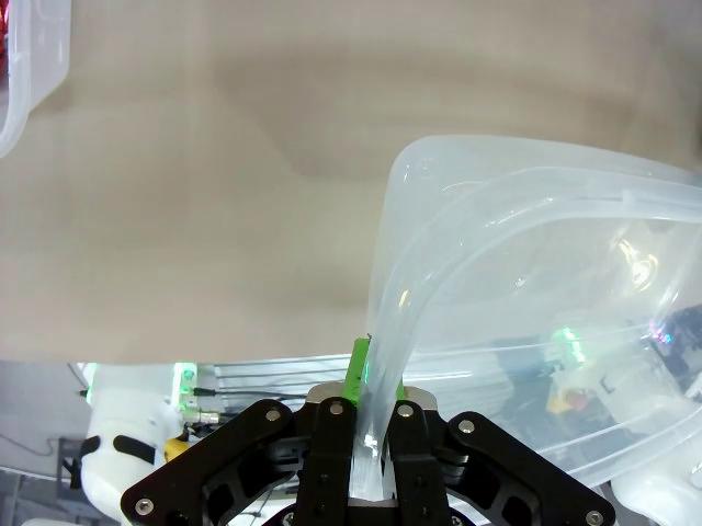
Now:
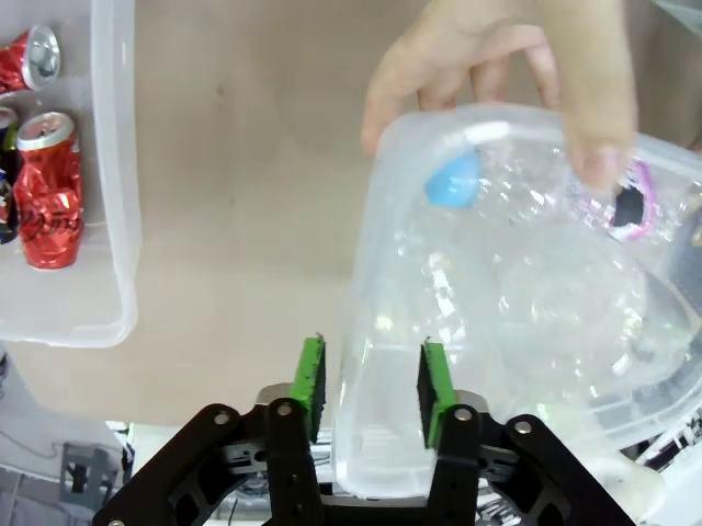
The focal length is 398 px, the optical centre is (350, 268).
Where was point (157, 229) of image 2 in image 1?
[86, 53]
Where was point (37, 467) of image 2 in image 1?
[36, 466]
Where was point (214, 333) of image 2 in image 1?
[157, 202]
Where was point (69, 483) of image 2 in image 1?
[67, 481]
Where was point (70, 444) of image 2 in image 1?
[66, 438]
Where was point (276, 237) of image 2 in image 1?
[232, 42]
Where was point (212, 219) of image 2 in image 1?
[151, 27]
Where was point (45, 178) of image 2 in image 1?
out of view
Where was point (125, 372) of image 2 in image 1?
[57, 280]
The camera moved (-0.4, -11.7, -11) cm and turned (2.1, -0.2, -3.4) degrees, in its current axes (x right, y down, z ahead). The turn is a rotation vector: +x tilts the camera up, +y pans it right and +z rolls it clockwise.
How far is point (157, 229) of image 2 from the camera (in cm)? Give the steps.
In image 1: (86, 53)
Lens distortion: too large to triangulate
Estimated depth ~ 31.6 cm
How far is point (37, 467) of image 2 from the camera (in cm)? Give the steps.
In image 1: (36, 466)
Lens distortion: too large to triangulate
Estimated depth ~ 191.8 cm
